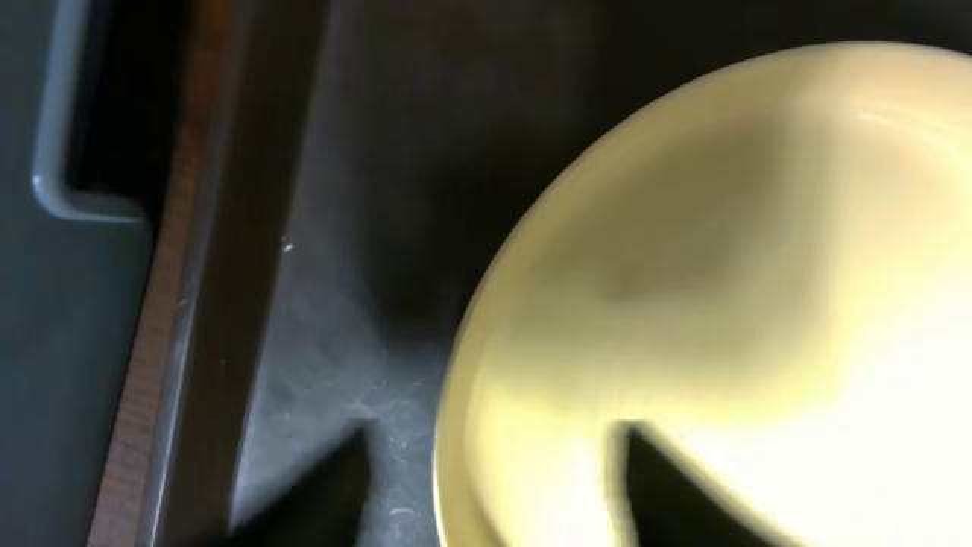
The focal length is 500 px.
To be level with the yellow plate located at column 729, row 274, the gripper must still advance 3 centimetres.
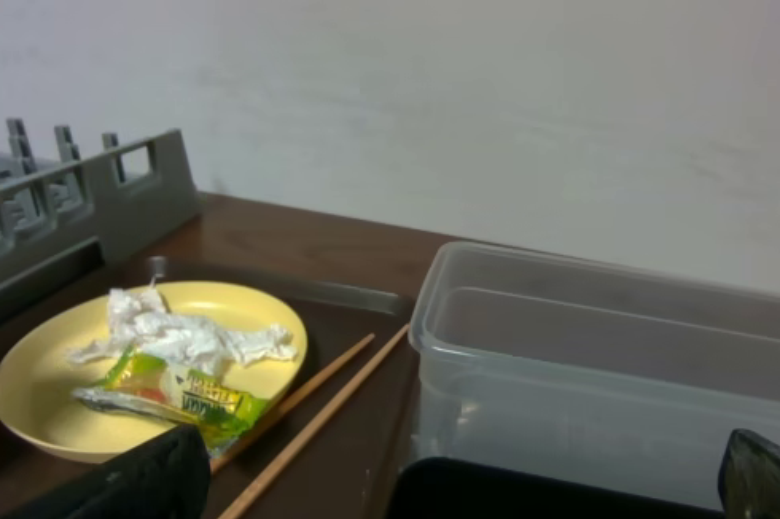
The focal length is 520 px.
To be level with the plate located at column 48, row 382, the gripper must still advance 20 centimetres.
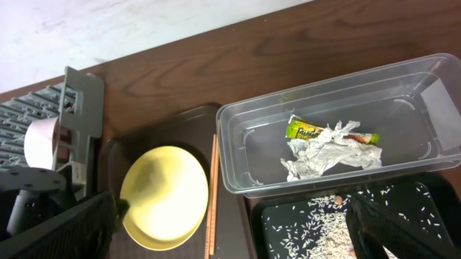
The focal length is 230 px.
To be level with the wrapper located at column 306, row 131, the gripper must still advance 28 centimetres.
